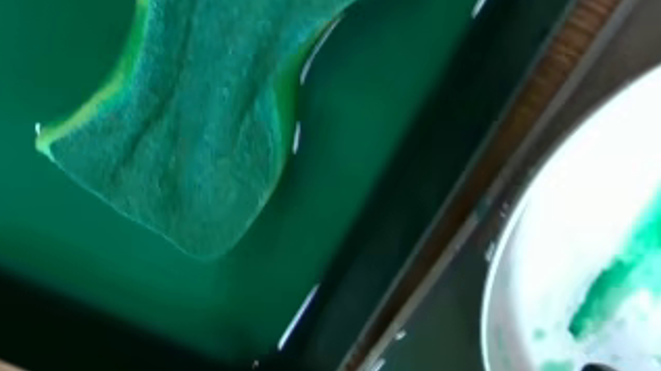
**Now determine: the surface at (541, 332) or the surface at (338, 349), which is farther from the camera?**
surface at (541, 332)

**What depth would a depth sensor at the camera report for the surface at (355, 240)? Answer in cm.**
23.9

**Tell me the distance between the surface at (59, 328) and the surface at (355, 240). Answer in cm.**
10.7

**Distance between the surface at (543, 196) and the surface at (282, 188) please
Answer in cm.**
8.8

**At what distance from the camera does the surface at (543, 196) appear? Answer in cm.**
24.0

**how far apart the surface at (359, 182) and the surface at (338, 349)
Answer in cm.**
5.5

